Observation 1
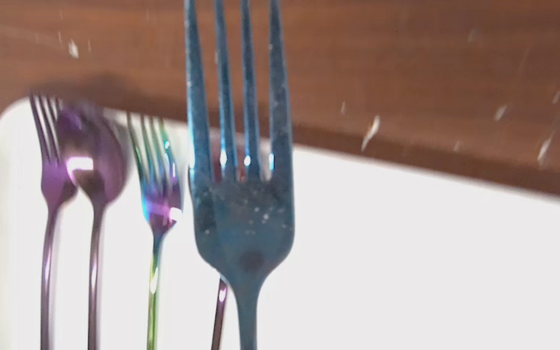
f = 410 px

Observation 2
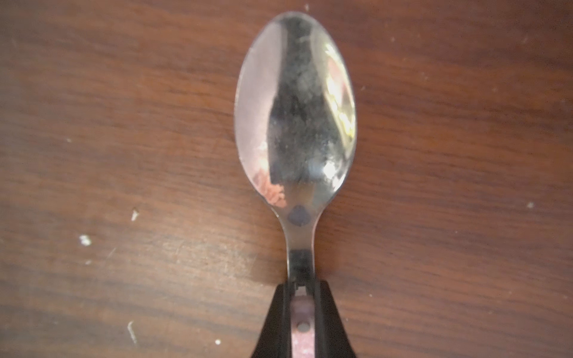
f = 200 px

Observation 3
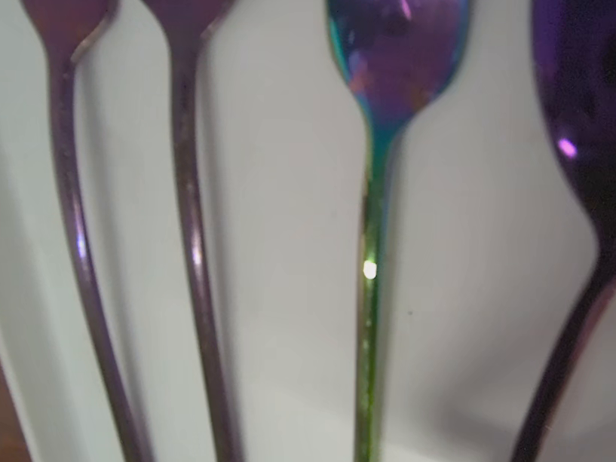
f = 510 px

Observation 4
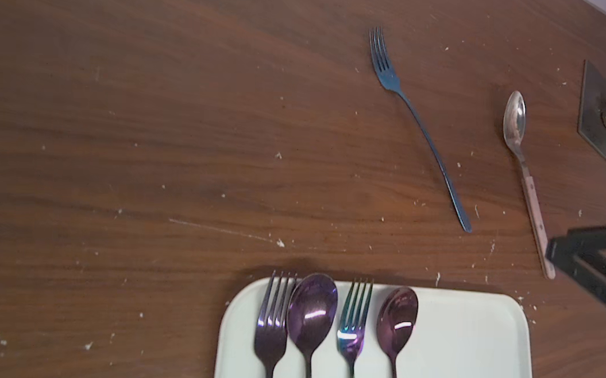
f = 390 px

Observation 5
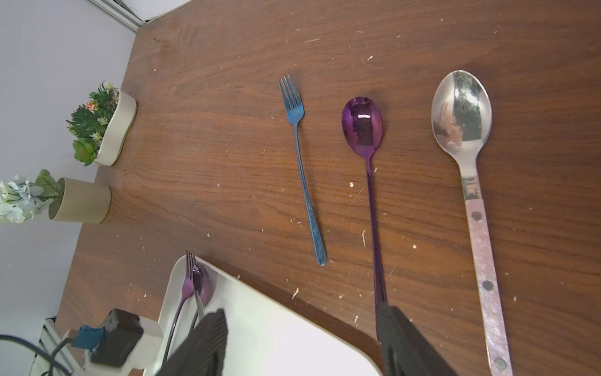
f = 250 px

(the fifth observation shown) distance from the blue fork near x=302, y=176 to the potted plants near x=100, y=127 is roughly 52.3 centimeters
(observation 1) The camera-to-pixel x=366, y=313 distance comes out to 19.9 centimeters.
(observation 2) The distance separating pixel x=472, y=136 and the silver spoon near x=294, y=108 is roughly 7.6 centimeters.
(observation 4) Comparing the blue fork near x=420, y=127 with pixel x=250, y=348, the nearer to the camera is pixel x=250, y=348.
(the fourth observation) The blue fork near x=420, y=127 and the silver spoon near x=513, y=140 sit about 15.0 centimeters from each other.
